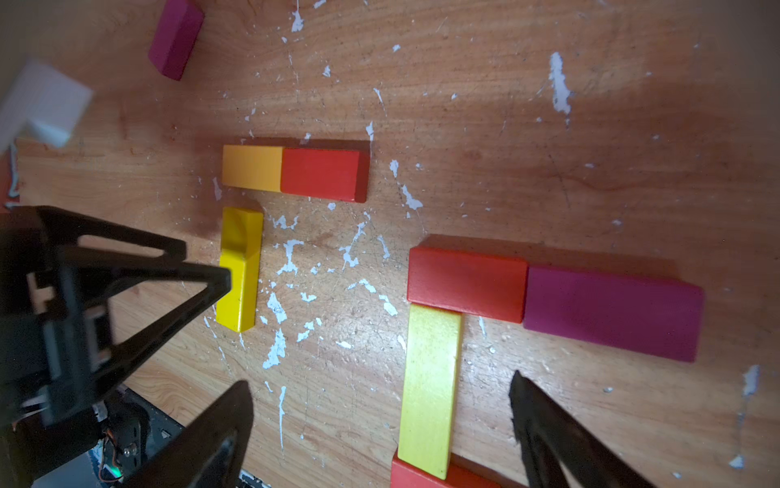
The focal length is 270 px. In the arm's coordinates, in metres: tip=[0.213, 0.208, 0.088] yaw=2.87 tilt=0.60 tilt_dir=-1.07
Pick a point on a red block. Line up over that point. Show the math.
Red block: at (466, 282)
Spot straight below the gripper: (431, 332)
Offset right in the image ≈ 0.018 m
Offset up in the image ≈ 0.028 m
Image right, in the arm's axes = (cos(yaw), sin(yaw)) = (cos(2.87), sin(2.87)) = (-0.963, 0.268)
Image up, in the arm's axes = (-sin(yaw), cos(yaw)) = (-0.268, -0.963)
Move = offset right × image right + offset up × image up = 0.018 × (-0.963, 0.268) + 0.028 × (-0.268, -0.963) = (-0.025, -0.022) m
Goal = tip + move = (0.213, 0.208) + (-0.025, -0.022) = (0.188, 0.186) m
Length of the move = √((-0.025)² + (-0.022)²) = 0.033 m
Already lined up (within 0.02 m)? 0.033 ≥ 0.02, so no
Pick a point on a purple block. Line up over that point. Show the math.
Purple block: at (612, 312)
Spot straight below the gripper: (431, 332)
Offset right in the image ≈ 0.078 m
Offset up in the image ≈ 0.021 m
Image right, in the arm's axes = (cos(yaw), sin(yaw)) = (cos(2.87), sin(2.87)) = (-0.963, 0.268)
Image up, in the arm's axes = (-sin(yaw), cos(yaw)) = (-0.268, -0.963)
Move = offset right × image right + offset up × image up = 0.078 × (-0.963, 0.268) + 0.021 × (-0.268, -0.963) = (-0.081, 0.001) m
Goal = tip + move = (0.213, 0.208) + (-0.081, 0.001) = (0.132, 0.209) m
Length of the move = √((-0.081)² + 0.001²) = 0.081 m
Already lined up (within 0.02 m)? 0.081 ≥ 0.02, so no
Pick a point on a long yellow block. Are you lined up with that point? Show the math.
Long yellow block: at (430, 389)
Spot straight below the gripper: (431, 332)
Offset right in the image ≈ -0.001 m
Offset up in the image ≈ -0.030 m
Image right, in the arm's axes = (cos(yaw), sin(yaw)) = (cos(2.87), sin(2.87)) = (-0.963, 0.268)
Image up, in the arm's axes = (-sin(yaw), cos(yaw)) = (-0.268, -0.963)
Move = offset right × image right + offset up × image up = -0.001 × (-0.963, 0.268) + (-0.030) × (-0.268, -0.963) = (0.009, 0.029) m
Goal = tip + move = (0.213, 0.208) + (0.009, 0.029) = (0.222, 0.237) m
Length of the move = √(0.009² + 0.029²) = 0.030 m
Lined up (within 0.02 m)? 0.030 ≥ 0.02, so no
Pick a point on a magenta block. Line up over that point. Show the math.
Magenta block: at (174, 38)
Spot straight below the gripper: (431, 332)
Offset right in the image ≈ -0.222 m
Offset up in the image ≈ 0.201 m
Image right, in the arm's axes = (cos(yaw), sin(yaw)) = (cos(2.87), sin(2.87)) = (-0.963, 0.268)
Image up, in the arm's axes = (-sin(yaw), cos(yaw)) = (-0.268, -0.963)
Move = offset right × image right + offset up × image up = -0.222 × (-0.963, 0.268) + 0.201 × (-0.268, -0.963) = (0.160, -0.253) m
Goal = tip + move = (0.213, 0.208) + (0.160, -0.253) = (0.373, -0.045) m
Length of the move = √(0.160² + (-0.253)²) = 0.299 m
Already lined up (within 0.02 m)? 0.299 ≥ 0.02, so no
